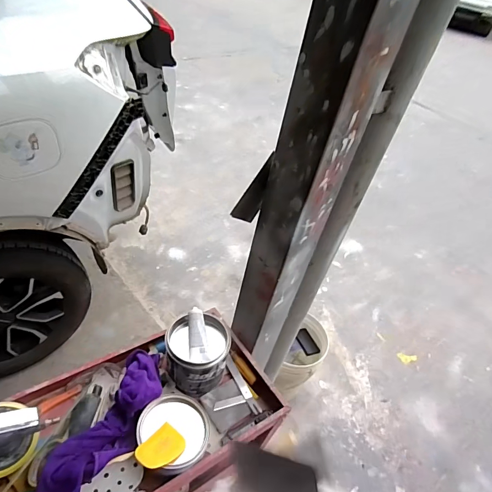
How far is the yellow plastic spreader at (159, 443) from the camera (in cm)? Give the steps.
Opposite edges: (142, 465), (180, 433)
True size ≈ 10.2 cm
Apparent size = √((180 - 142)² + (465 - 433)²) = 50 px
Focal length ≈ 350 px
Distance = focal length × true size / apparent size = 350 × 10.2 / 50 = 71.4 cm
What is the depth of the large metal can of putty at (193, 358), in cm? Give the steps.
Opposite edges: (196, 307), (197, 398)
True size ≈ 22.9 cm
Apparent size = √((197 - 196)² + (398 - 307)²) = 91 px
Distance = focal length × true size / apparent size = 350 × 22.9 / 91 = 88.1 cm
